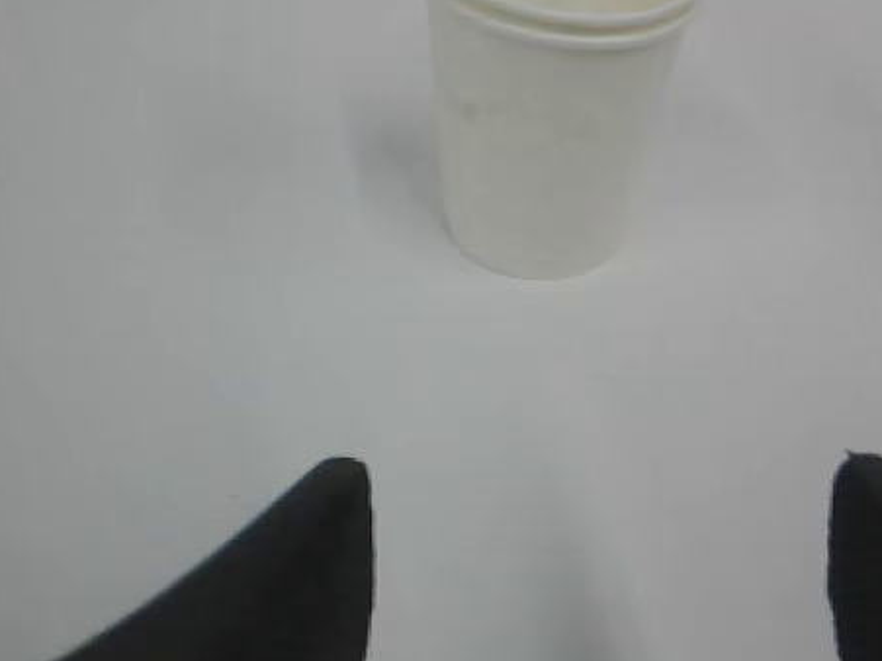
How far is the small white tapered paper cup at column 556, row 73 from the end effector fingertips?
124 millimeters.
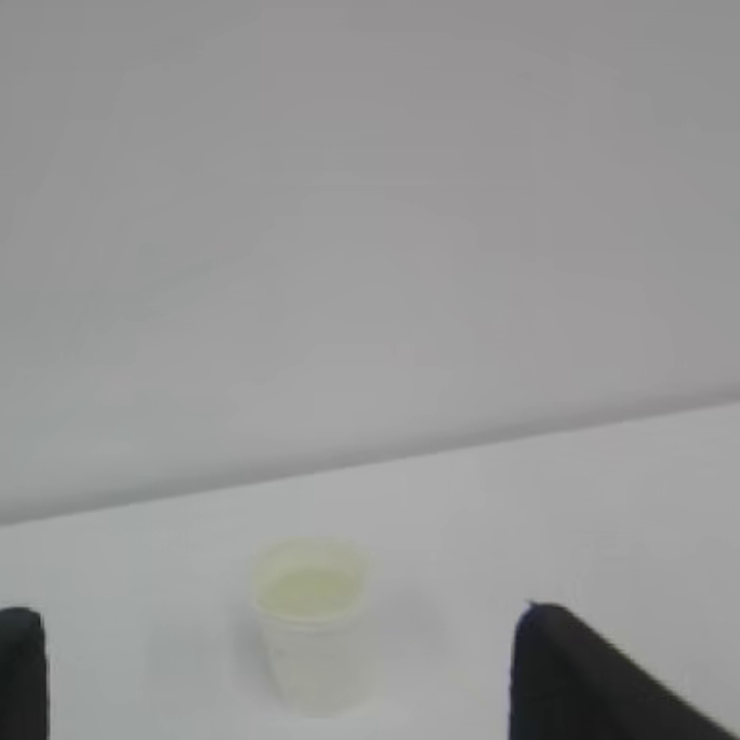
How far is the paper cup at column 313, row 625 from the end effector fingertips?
356 millimeters.
